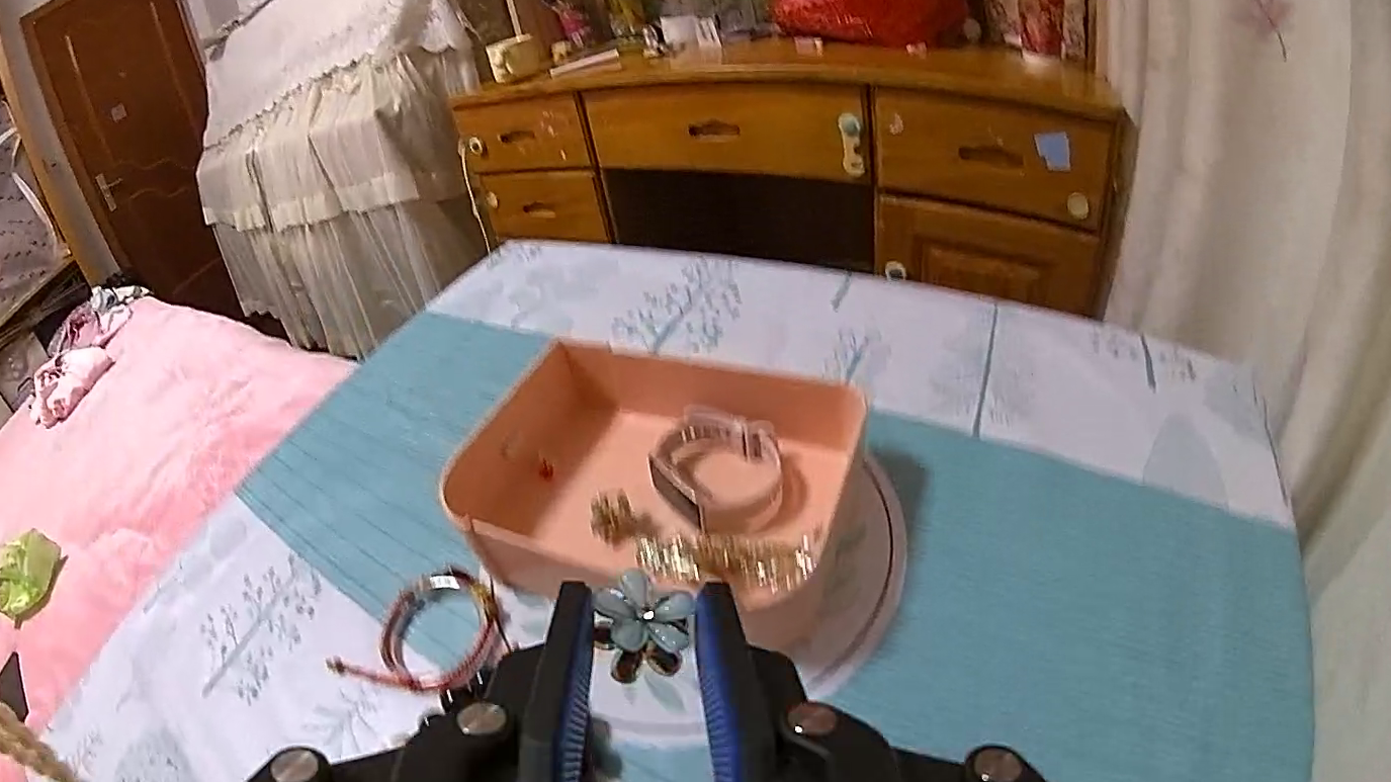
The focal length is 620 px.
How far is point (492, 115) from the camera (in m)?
1.064
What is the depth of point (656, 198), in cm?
114.9
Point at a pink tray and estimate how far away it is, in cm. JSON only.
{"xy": [530, 551], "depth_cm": 24.8}
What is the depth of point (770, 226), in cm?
103.8
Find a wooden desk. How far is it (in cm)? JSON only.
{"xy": [782, 168], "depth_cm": 85.6}
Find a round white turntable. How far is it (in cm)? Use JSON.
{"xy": [883, 562], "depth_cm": 25.8}
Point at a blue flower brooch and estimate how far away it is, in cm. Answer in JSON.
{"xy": [642, 620], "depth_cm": 12.2}
